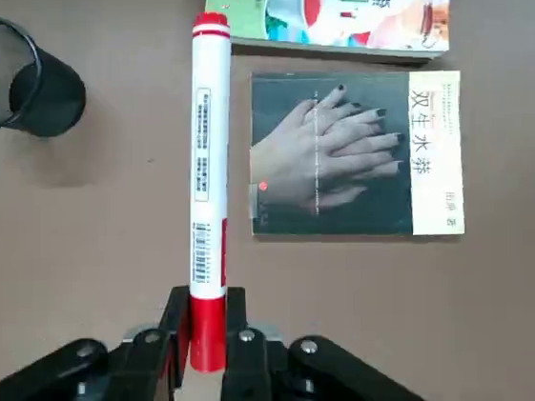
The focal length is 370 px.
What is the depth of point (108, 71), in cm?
38.9
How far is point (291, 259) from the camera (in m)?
0.388
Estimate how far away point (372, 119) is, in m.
0.373
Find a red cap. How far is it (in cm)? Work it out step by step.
Location: (207, 350)
Edge pixels: (207, 299), (207, 371)
Span in pixels = 371 - 299 = 72 px
True span ~ 2.7 cm
Depth = focal length * true span / span in pixels = 370 * 2.7 / 72 = 13.9 cm
